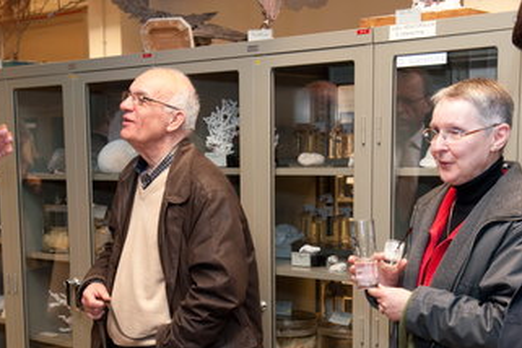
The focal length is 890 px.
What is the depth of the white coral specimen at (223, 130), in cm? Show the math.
Edge pixels: (225, 98), (225, 155)
Actual span ≈ 21.6 cm
Span in the image = 155 − 98 = 57 px
Distance = focal length × actual span / span in the image = 890 × 21.6 / 57 = 337.3 cm
